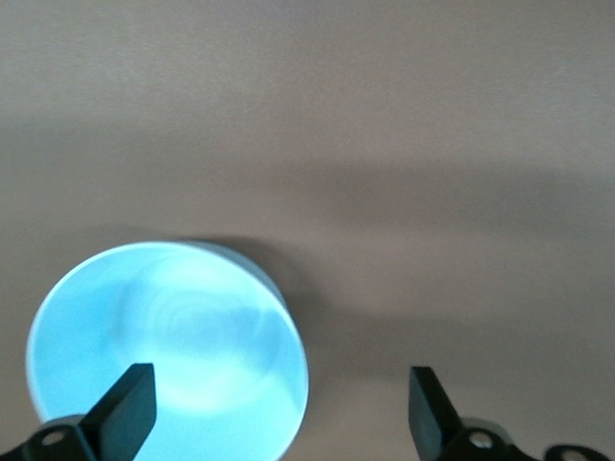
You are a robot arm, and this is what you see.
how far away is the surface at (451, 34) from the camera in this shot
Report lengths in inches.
That's 7.4 in.
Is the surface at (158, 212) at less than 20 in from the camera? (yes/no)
Yes.
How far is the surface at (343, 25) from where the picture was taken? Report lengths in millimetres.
189 mm or so.
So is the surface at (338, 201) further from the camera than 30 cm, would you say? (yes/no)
No.
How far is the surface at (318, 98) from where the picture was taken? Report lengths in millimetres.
197 mm, roughly.
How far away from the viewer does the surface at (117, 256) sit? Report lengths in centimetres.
The surface at (117, 256) sits about 18.2 cm away.
